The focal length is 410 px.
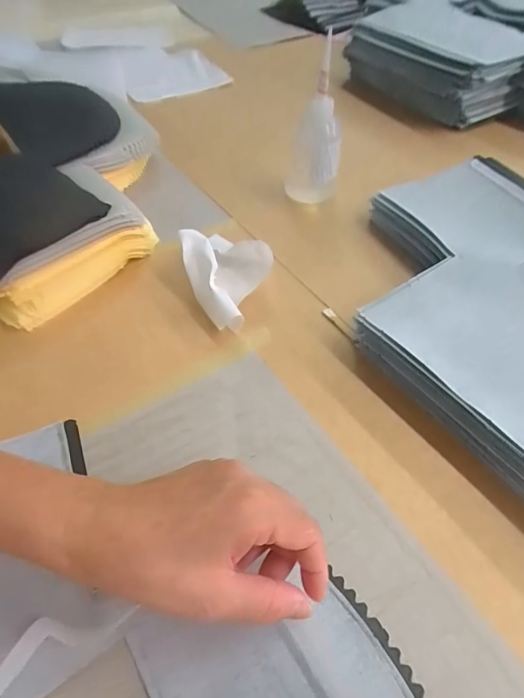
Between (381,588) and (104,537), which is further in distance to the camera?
(381,588)

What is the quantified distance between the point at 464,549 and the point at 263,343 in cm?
22.5

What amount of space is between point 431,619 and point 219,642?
0.13 meters

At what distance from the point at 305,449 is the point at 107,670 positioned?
18.6 cm

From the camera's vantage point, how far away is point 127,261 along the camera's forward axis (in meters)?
0.44

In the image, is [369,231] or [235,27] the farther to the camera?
[235,27]

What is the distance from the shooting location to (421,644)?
0.816 ft

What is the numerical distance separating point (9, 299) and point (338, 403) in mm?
311

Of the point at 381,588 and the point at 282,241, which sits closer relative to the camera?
the point at 381,588

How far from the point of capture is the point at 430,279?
1.291 ft

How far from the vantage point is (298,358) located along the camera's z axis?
1.247ft

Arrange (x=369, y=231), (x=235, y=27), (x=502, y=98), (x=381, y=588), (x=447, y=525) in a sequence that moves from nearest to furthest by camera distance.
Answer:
(x=381, y=588)
(x=447, y=525)
(x=369, y=231)
(x=502, y=98)
(x=235, y=27)

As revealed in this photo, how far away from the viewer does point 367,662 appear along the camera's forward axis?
0.790 ft

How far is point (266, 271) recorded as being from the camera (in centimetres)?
40.8

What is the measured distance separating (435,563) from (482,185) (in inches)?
16.55

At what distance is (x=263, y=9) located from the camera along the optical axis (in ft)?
3.14

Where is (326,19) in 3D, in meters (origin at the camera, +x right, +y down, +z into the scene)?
(0.153, -0.780, 0.966)

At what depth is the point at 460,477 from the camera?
31.8cm

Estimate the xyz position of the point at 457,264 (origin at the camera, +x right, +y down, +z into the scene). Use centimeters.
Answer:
(19.5, -8.4, 40.7)

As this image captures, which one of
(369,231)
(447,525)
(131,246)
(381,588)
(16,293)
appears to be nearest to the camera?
(381,588)

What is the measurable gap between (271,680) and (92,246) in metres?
0.38

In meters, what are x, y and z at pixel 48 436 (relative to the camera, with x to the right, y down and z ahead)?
(-0.164, 0.068, 0.313)

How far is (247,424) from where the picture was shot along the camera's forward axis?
0.34 m
